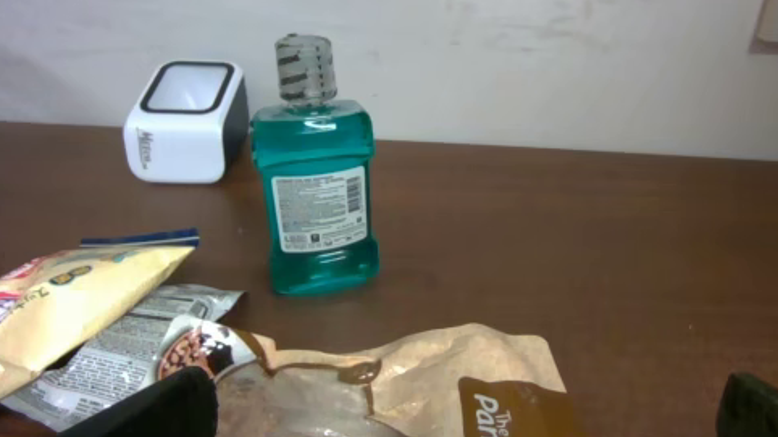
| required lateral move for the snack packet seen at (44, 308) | left |
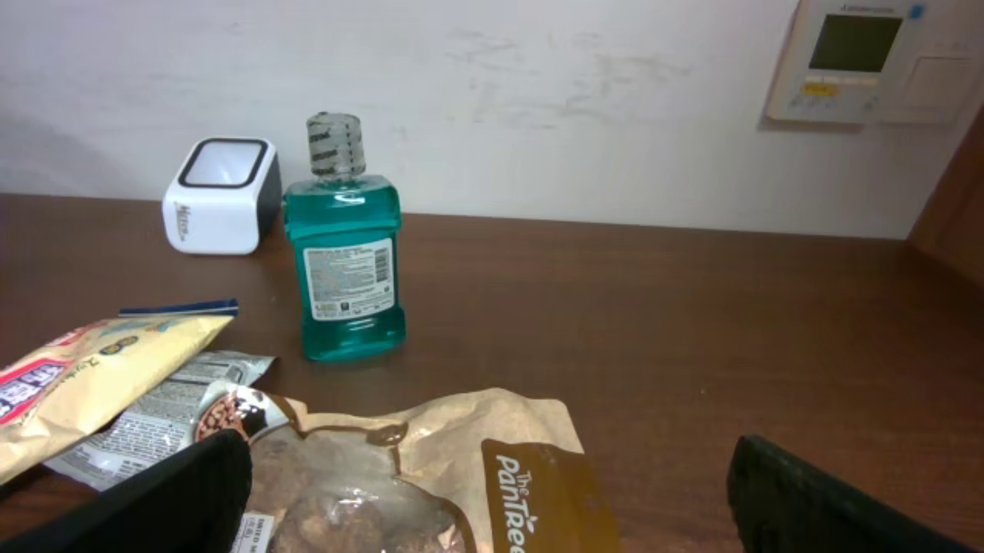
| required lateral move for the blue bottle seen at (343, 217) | left |
